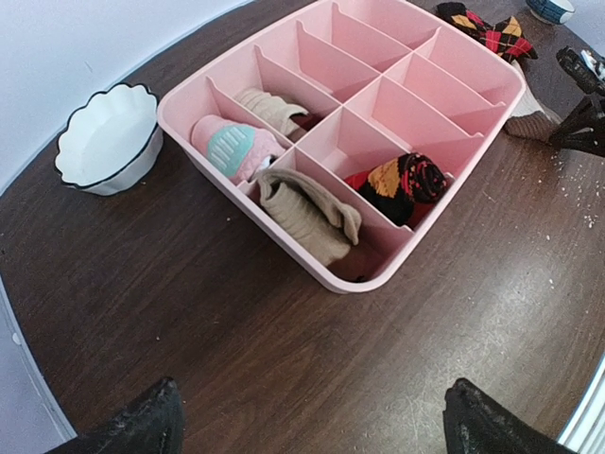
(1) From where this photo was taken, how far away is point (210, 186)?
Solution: In camera coordinates, point (210, 186) has a depth of 30.7 cm.
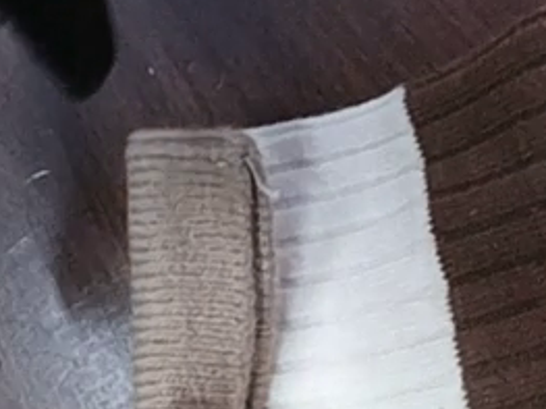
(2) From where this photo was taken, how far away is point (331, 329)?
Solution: In camera coordinates, point (331, 329) has a depth of 10.7 cm.
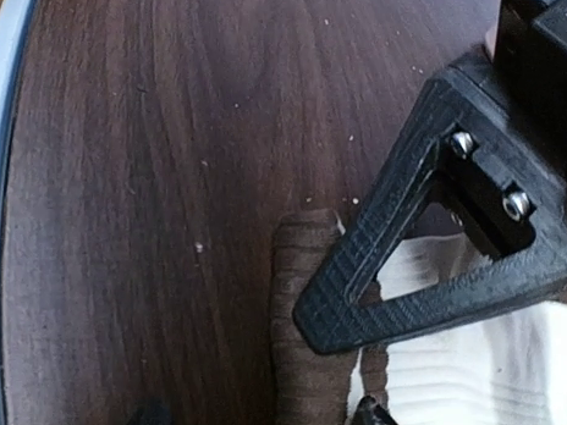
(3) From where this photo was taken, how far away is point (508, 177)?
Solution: In camera coordinates, point (508, 177) has a depth of 9.0 cm.
